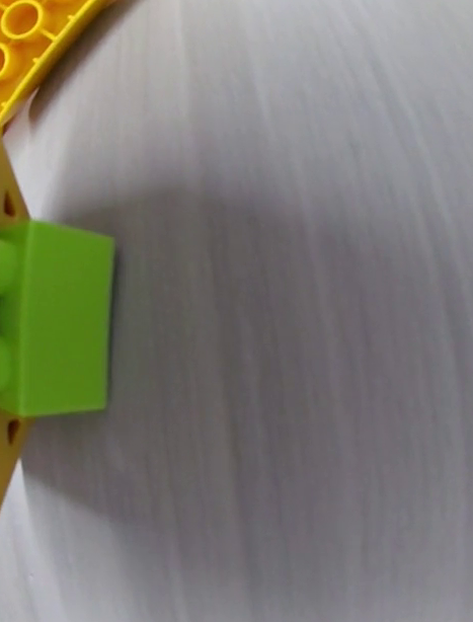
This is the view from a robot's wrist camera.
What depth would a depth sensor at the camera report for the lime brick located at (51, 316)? around 66 millimeters
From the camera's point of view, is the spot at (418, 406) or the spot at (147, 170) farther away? the spot at (147, 170)
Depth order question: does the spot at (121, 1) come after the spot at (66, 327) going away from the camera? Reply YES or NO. YES
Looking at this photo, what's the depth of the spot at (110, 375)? around 74 millimeters
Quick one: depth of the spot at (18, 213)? around 78 millimeters
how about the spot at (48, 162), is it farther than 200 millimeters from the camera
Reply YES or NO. NO
